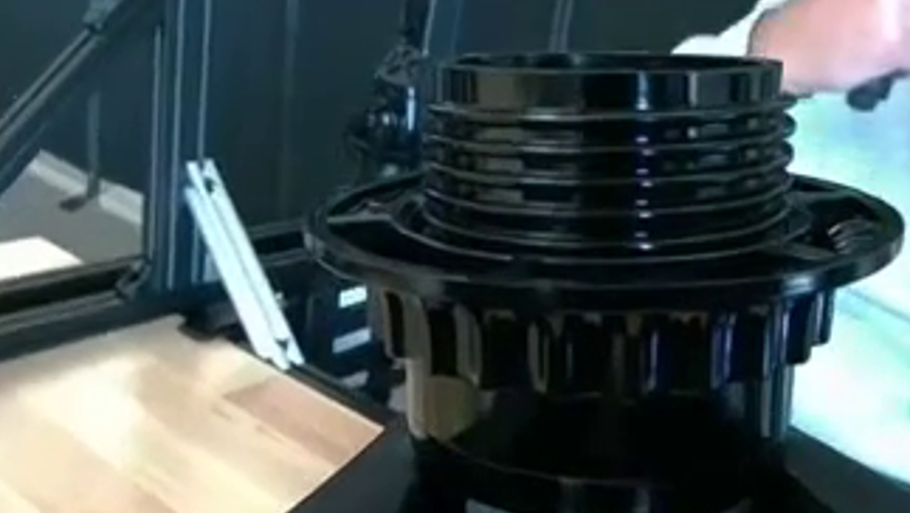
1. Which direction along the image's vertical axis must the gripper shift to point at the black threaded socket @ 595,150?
up
